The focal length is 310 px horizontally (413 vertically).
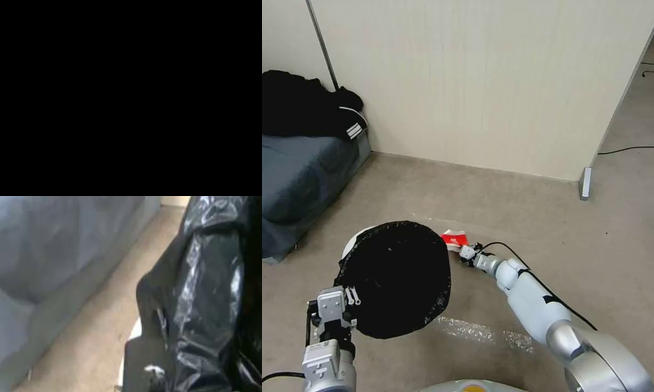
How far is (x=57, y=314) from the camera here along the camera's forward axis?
71.8cm

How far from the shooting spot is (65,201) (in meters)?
0.634

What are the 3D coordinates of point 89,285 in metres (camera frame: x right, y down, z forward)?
(-0.105, -0.014, 0.812)

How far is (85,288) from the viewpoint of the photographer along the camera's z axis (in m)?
0.797

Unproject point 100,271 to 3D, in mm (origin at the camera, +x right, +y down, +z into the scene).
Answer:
(-81, -44, 837)

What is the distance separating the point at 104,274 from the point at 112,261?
4.0 cm

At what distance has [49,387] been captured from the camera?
0.636m

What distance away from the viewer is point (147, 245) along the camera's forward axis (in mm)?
958

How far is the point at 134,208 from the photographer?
0.903 meters

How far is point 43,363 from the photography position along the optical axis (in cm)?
68.8

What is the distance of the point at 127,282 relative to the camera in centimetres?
84.1

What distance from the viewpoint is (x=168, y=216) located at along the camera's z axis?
105.4cm

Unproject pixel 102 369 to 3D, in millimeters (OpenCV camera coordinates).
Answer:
(-58, 119, 645)
